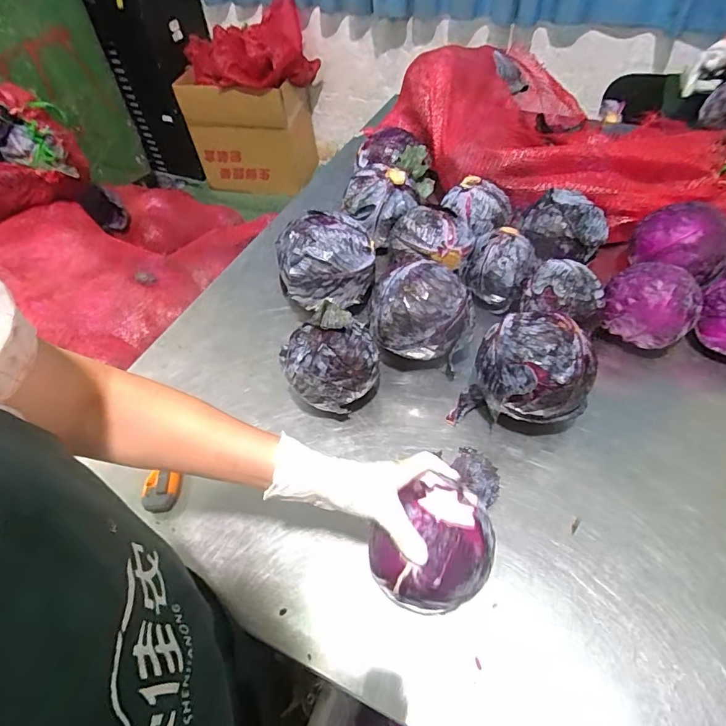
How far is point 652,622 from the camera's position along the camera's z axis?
17.34 inches

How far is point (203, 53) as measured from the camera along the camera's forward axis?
1.972 m

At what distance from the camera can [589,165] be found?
76.7 centimetres

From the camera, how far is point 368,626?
45.7 cm

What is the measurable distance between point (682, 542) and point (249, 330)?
0.634m

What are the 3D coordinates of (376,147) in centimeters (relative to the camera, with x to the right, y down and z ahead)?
(2.7, -41.3, 86.1)

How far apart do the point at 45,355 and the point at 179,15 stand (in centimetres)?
226.0

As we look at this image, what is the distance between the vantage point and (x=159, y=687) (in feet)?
0.840

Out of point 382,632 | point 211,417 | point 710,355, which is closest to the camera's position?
point 211,417

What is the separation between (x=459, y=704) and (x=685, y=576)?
0.890ft

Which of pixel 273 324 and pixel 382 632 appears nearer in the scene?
pixel 382 632

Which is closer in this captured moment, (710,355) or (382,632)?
(382,632)

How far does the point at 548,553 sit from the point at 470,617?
0.113 m

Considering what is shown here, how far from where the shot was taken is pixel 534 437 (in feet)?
1.896

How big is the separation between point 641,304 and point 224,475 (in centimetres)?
56.4

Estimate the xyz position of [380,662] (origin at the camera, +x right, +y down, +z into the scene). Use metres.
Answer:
(0.017, 0.288, 0.432)

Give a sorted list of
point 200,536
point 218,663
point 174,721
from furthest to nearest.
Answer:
point 200,536 → point 218,663 → point 174,721

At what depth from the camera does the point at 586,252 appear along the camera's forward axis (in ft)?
2.307

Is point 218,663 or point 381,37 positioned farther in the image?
point 381,37

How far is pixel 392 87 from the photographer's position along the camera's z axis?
2.100 m

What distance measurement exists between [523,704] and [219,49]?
236.6cm

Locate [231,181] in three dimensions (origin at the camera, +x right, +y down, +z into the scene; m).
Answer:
(-0.670, -0.928, 2.291)

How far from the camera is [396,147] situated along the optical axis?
842 mm
